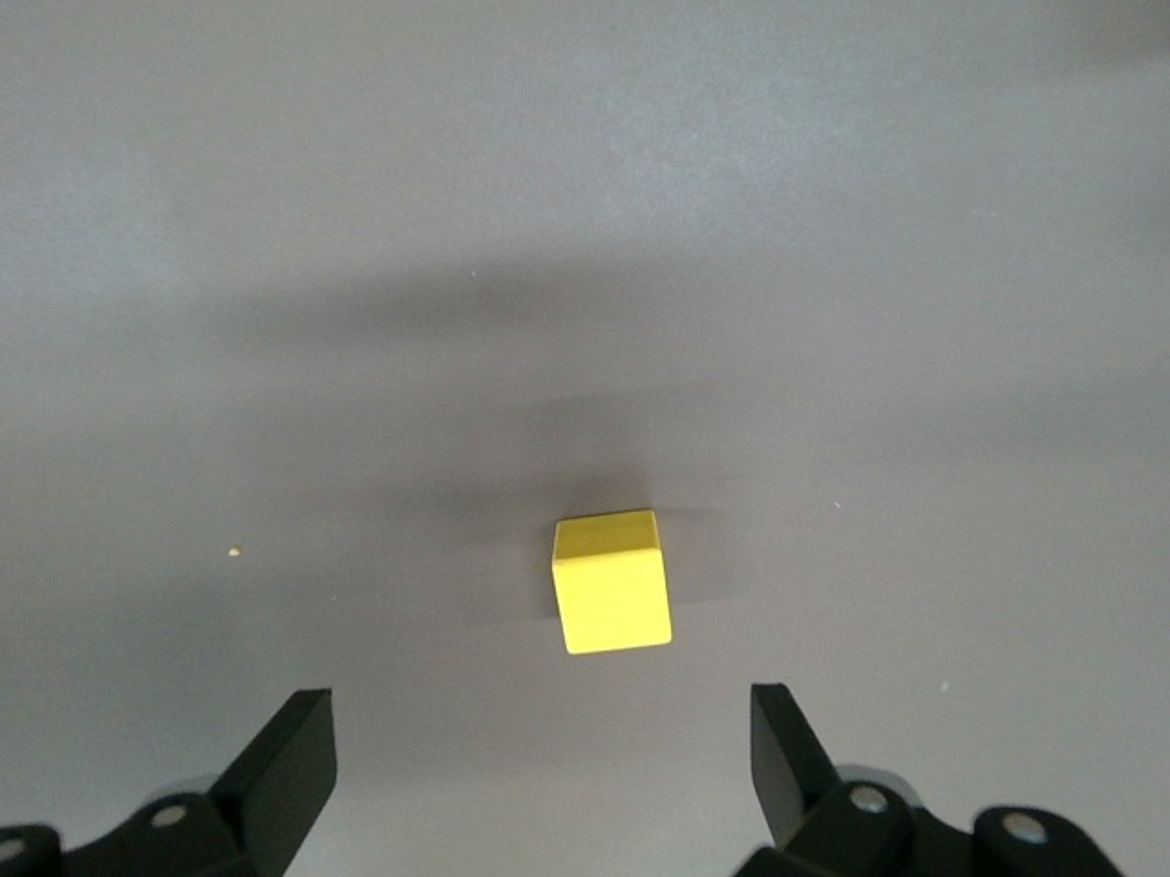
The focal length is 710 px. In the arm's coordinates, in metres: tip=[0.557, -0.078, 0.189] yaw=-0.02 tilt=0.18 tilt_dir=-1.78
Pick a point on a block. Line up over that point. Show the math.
Block: pixel (609, 581)
Spot straight below the gripper: (576, 447)
Offset right in the image ≈ 0.016 m
Offset up in the image ≈ -0.048 m
Image right, in the arm's axes = (cos(yaw), sin(yaw)) = (cos(-0.02), sin(-0.02)) = (1.000, -0.020)
Image up, in the arm's axes = (-sin(yaw), cos(yaw)) = (0.020, 1.000)
Move = offset right · image right + offset up · image up = 0.016 · (1.000, -0.020) + (-0.048) · (0.020, 1.000) = (0.015, -0.048) m
New position = tip + move = (0.557, -0.078) + (0.015, -0.048) = (0.572, -0.126) m
Length of the move = √(0.015² + (-0.048)²) = 0.050 m
Lined up before moving (within 0.02 m)? 0.050 ≥ 0.02, so no
